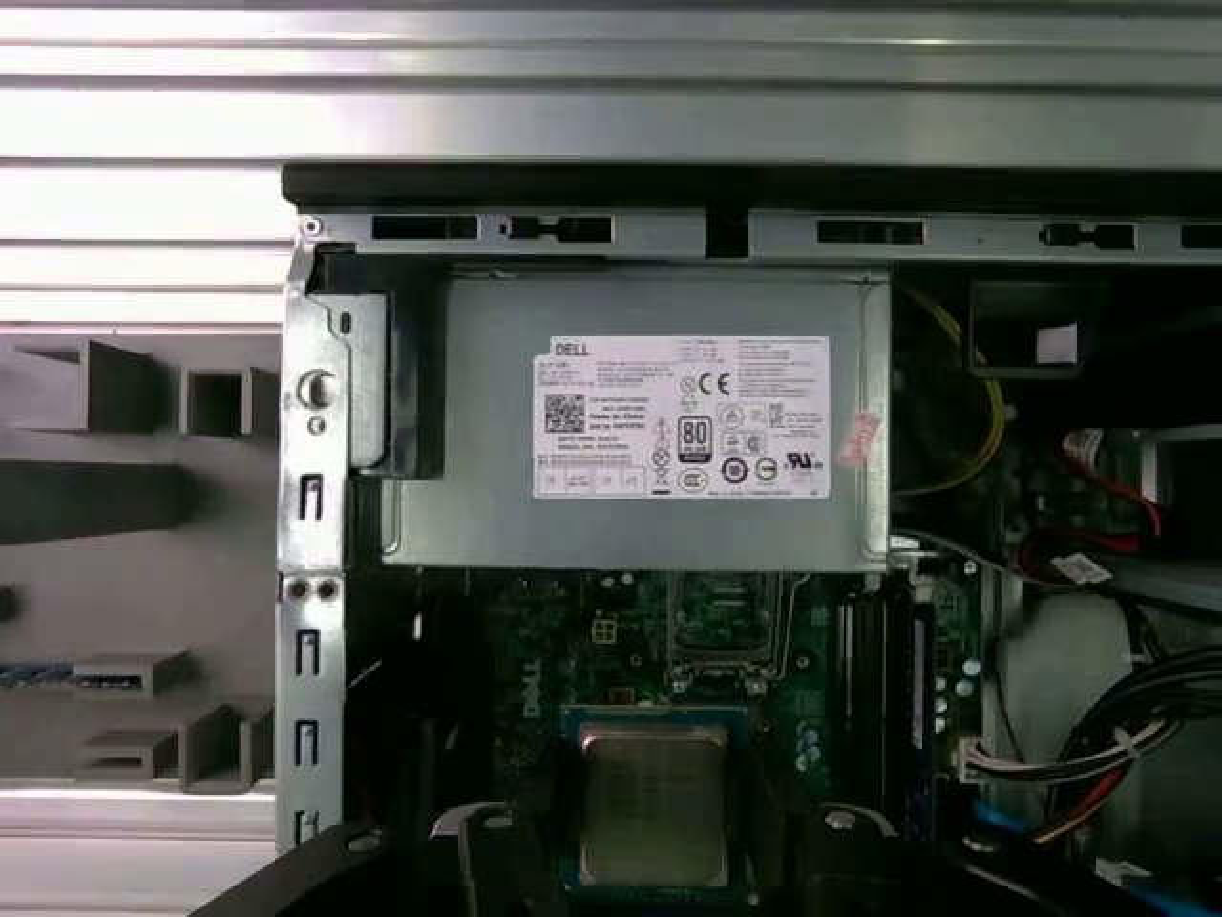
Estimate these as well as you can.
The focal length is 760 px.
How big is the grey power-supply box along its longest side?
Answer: 11.6 cm
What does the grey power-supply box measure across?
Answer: 7.8 cm
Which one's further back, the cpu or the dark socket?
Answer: The dark socket
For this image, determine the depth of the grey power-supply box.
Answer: 19.8 cm
